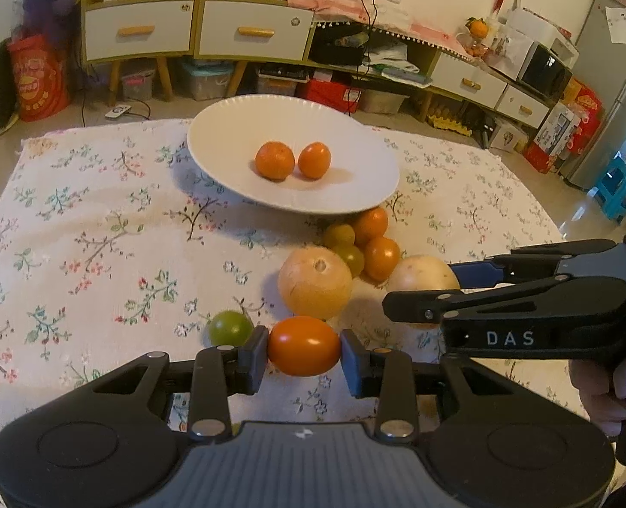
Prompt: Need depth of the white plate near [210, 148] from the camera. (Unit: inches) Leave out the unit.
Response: 10.9

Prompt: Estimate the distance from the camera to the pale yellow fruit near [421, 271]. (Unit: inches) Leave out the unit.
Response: 7.6

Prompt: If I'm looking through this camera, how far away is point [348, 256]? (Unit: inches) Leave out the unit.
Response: 9.8

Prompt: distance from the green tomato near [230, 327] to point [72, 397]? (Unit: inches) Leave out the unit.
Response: 5.1

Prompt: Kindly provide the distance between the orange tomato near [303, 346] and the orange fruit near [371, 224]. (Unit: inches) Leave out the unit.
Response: 6.2

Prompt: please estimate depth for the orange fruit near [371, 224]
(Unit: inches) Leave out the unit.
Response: 10.7

